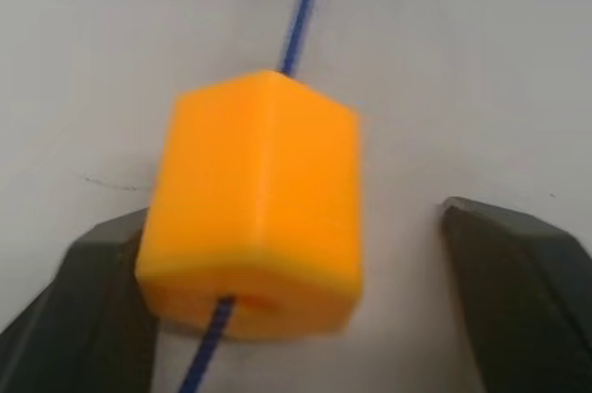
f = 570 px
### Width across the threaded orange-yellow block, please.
28 mm

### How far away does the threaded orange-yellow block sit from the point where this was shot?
72 mm

